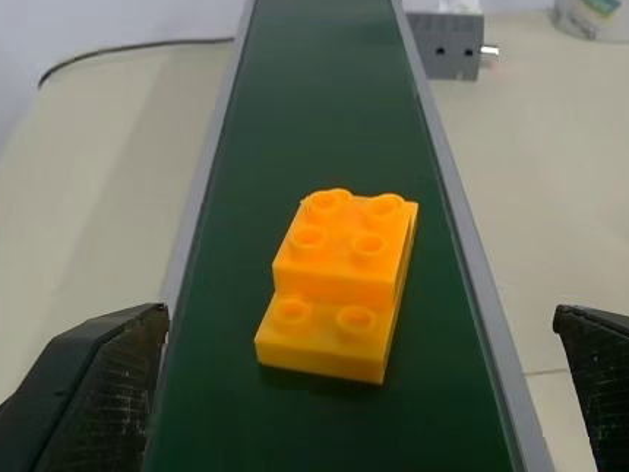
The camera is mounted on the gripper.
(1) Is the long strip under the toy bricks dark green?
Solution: Yes, it's dark green.
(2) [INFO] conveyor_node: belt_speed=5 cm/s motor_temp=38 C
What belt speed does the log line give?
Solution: The log line gives a belt speed of 5 cm/s.
(3) how far is pixel <328, 278> from pixel <579, 311> in real life
Answer in centimeters.
Solution: 5.2 cm
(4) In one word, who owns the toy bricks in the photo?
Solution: Unknown
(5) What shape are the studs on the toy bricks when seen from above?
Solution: The studs are round.
